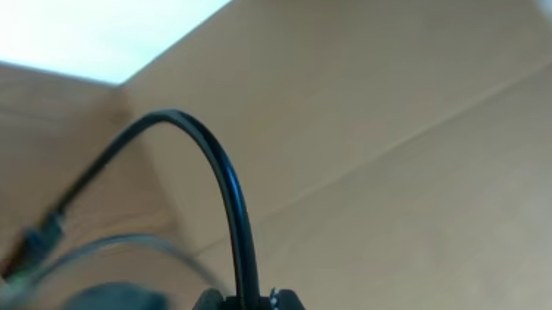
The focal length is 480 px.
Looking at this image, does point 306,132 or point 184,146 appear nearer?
point 306,132

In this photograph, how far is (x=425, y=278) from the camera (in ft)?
2.745

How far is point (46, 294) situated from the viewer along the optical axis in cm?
63.2

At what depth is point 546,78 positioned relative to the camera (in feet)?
2.496

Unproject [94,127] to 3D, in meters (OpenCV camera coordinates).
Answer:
(-0.354, -0.054, 0.909)

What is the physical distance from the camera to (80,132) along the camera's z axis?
86.5 centimetres

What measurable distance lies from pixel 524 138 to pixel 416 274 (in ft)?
0.934

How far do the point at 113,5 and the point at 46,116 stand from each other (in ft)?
0.748

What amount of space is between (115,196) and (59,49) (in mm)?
278

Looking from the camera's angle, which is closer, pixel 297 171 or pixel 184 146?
pixel 297 171

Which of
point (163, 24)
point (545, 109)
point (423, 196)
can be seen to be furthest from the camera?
point (163, 24)

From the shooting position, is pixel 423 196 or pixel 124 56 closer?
pixel 423 196

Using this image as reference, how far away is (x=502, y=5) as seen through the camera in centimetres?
78.0

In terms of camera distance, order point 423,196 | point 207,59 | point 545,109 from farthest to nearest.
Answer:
point 207,59 → point 423,196 → point 545,109

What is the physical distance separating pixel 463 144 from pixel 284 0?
1.374ft

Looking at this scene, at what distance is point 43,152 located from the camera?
2.486 ft

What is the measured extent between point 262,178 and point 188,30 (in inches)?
13.41

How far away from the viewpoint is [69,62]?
86.5 centimetres

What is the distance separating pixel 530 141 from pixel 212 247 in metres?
0.612

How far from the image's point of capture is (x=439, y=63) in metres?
0.819

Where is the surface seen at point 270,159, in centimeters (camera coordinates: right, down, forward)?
(-1.1, 0.8, 93.3)

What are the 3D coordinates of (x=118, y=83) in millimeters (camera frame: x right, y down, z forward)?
(-355, -162, 1050)

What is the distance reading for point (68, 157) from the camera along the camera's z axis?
2.637 ft
